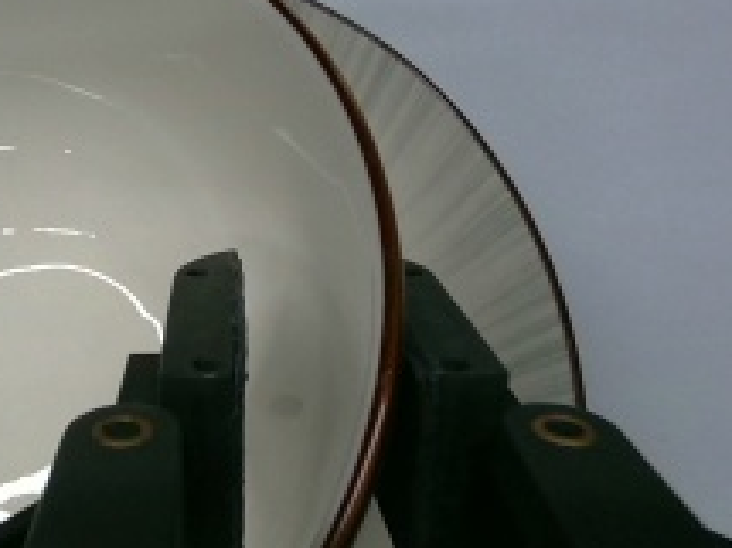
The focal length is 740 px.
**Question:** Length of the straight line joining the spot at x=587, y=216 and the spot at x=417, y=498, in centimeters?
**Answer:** 9.8 cm

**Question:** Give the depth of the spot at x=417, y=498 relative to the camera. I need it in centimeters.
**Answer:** 7.7 cm

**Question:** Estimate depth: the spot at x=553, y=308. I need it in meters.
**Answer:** 0.122 m

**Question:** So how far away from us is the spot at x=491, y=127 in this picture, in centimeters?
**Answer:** 16.8 cm

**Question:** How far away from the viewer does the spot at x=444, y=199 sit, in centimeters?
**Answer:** 13.5 cm

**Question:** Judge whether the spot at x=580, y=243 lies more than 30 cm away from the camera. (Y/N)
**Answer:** N

